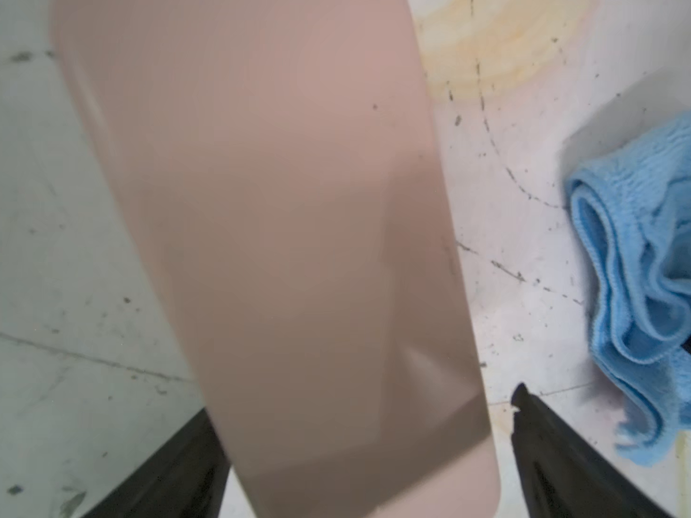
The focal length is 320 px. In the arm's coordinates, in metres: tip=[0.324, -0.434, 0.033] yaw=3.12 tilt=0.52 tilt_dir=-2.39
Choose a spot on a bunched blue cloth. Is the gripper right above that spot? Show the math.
Bunched blue cloth: at (662, 234)
Going straight down, the gripper lands at: (358, 389)
Error right in the image ≈ 0.124 m
Error up in the image ≈ 0.046 m
Image right, in the arm's axes = (cos(yaw), sin(yaw)) = (cos(3.12), sin(3.12)) = (-1.000, 0.022)
Image up, in the arm's axes = (-sin(yaw), cos(yaw)) = (-0.022, -1.000)
Move = error right × image right + error up × image up = 0.124 × (-1.000, 0.022) + 0.046 × (-0.022, -1.000) = (-0.125, -0.043) m
Target = tip + move = (0.324, -0.434) + (-0.125, -0.043) = (0.199, -0.477) m
Length of the move = √((-0.125)² + (-0.043)²) = 0.132 m
Lined up (within 0.02 m)? 0.132 ≥ 0.02, so no
